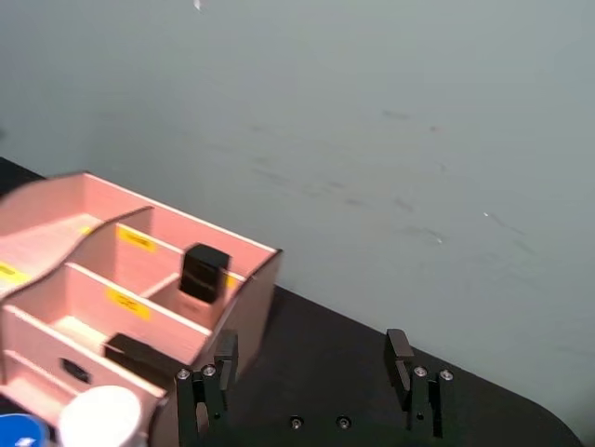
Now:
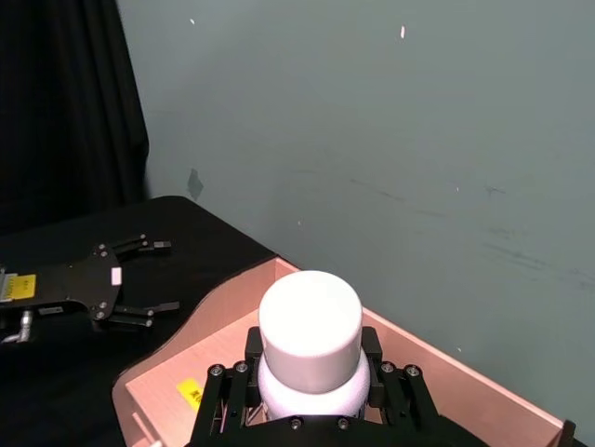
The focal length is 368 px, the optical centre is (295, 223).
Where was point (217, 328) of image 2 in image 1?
[24, 227]
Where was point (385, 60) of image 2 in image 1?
[184, 25]
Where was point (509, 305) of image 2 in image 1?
[273, 215]
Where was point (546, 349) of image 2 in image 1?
[294, 243]
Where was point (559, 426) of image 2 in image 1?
[272, 251]
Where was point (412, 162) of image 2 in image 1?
[206, 109]
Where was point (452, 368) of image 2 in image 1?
[216, 232]
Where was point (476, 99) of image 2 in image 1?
[246, 62]
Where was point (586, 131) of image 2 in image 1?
[306, 90]
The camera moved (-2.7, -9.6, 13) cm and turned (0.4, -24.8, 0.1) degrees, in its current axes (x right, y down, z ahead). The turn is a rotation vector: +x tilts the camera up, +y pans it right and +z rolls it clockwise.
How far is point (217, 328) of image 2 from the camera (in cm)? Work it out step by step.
Match in image 1: (24, 227)
Lens distortion: small
With the camera's turn undone = (24, 227) rotated by (-0.4, 24.8, -0.1) degrees = (220, 229)
Shift in y = 229 − 328 = -99 px
Pixels from centre = 229 − 223 = 6 px
Depth = (focal length × move down − pixels from centre × move ahead) ÷ shift = (368 × (-9.6) − 6 × 13) ÷ (-99) = (-3532.8 − 78) ÷ (-99) = -3610.8 ÷ (-99) = 36.5 cm
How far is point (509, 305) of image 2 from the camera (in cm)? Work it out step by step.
Match in image 1: (273, 215)
Lens distortion: small
With the camera's turn undone = (273, 215) rotated by (-0.4, 24.8, -0.1) degrees = (439, 217)
Shift in y = 217 − 305 = -88 px
Pixels from centre = 217 − 223 = -6 px
Depth = (focal length × move down − pixels from centre × move ahead) ÷ shift = (368 × (-9.6) − (-6) × 13) ÷ (-88) = (-3532.8 − (-78)) ÷ (-88) = -3454.8 ÷ (-88) = 39.3 cm
